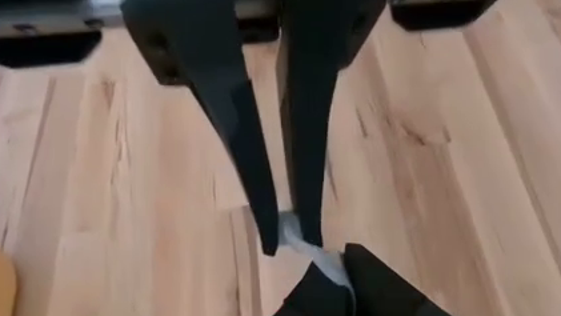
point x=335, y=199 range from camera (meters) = 0.373
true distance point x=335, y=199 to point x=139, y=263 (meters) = 0.178
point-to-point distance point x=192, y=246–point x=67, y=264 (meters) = 0.115
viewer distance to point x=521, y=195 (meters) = 0.344
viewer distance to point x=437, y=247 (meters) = 0.335
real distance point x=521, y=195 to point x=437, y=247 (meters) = 0.085
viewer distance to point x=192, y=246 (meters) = 0.374
